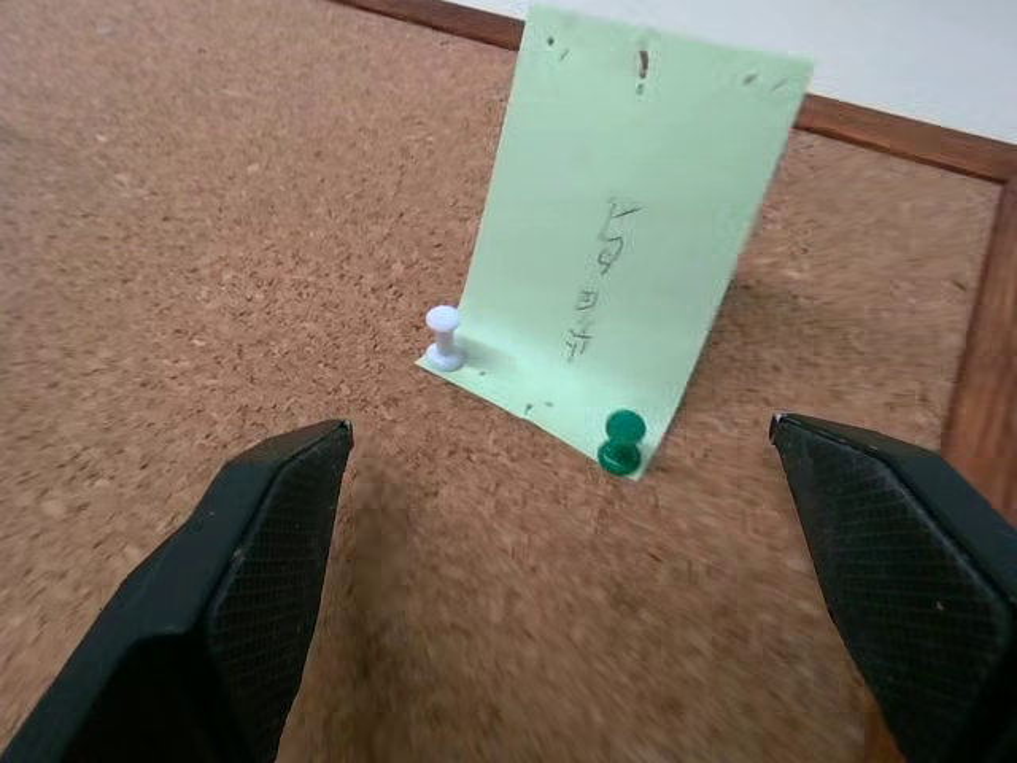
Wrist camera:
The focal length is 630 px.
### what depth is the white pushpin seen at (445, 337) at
The distance from the camera to the white pushpin seen at (445, 337) comes out to 4.8 inches.

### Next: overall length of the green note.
The estimated length of the green note is 2.9 inches.

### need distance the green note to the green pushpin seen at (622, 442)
The segment joining the green note and the green pushpin seen at (622, 442) has a length of 1.5 inches.

